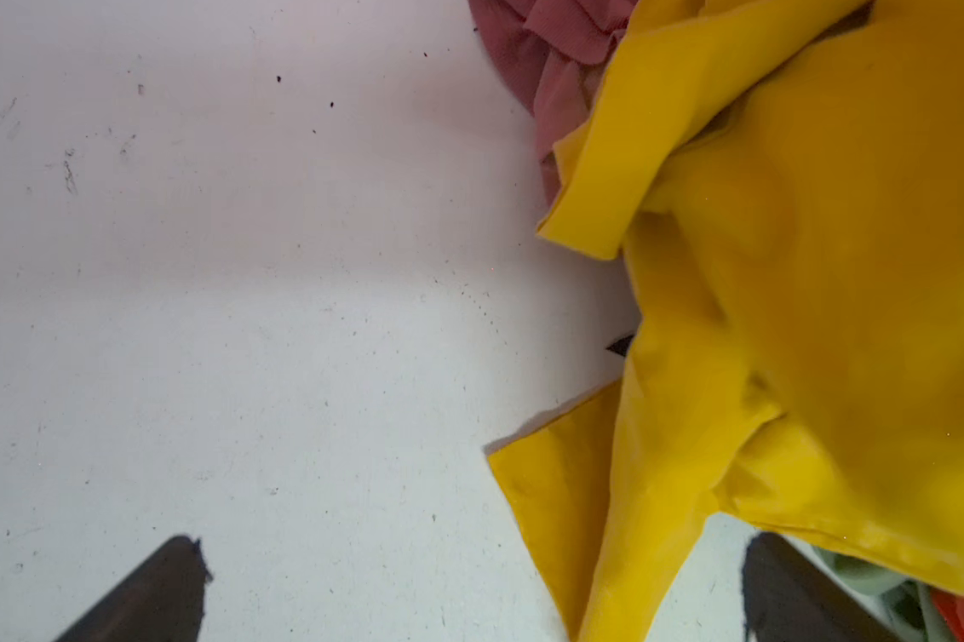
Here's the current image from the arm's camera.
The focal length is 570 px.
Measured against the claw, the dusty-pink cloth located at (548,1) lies right.
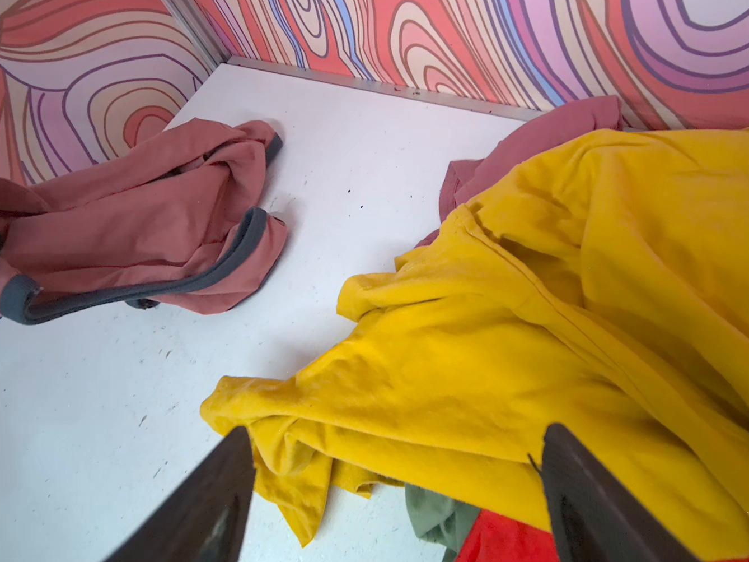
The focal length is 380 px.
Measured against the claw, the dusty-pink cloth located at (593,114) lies right.
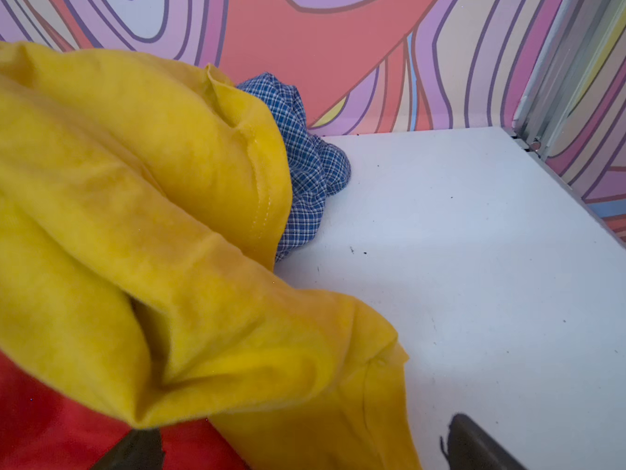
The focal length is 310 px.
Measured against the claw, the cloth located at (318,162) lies right.
